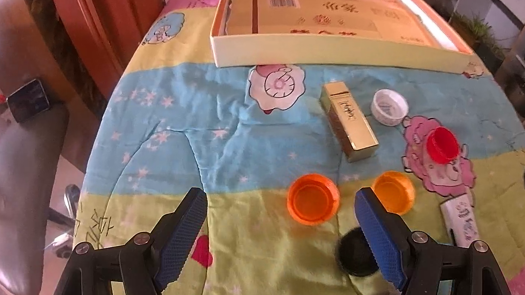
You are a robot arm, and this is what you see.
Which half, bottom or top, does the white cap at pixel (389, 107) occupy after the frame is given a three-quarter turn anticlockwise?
Bottom
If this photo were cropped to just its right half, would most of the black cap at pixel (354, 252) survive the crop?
Yes
